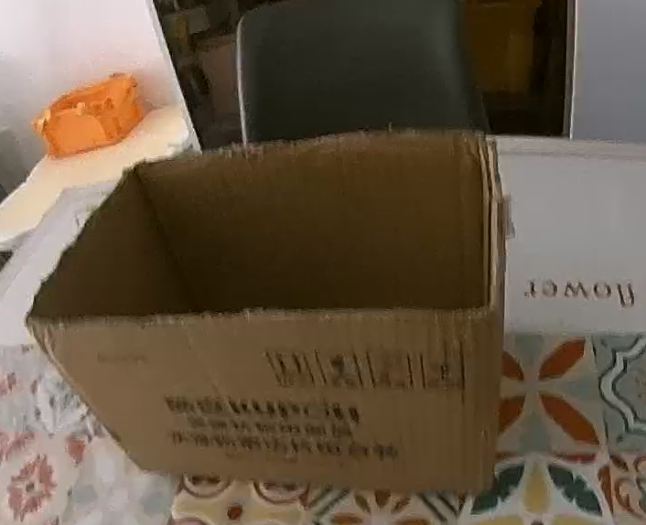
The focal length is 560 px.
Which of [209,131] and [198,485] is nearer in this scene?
[198,485]

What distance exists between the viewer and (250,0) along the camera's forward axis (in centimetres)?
114.7

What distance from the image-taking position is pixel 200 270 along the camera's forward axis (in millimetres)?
411

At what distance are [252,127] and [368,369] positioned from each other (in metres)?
0.793

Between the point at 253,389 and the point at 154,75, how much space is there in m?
1.580

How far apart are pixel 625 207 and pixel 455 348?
36.6 cm

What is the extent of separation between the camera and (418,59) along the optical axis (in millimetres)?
869

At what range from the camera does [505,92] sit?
3.875ft

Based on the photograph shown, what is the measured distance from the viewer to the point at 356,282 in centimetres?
38.9

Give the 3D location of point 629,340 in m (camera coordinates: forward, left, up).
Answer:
(0.356, -0.217, -0.048)

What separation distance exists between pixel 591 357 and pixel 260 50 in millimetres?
754

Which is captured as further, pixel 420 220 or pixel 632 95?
pixel 632 95

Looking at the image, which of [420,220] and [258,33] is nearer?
[420,220]

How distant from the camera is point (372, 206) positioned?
34.5 cm

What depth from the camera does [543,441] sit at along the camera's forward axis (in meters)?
0.311

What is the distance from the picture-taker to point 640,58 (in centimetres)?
87.4

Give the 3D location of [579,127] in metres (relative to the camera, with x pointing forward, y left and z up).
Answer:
(0.999, -0.481, 0.283)
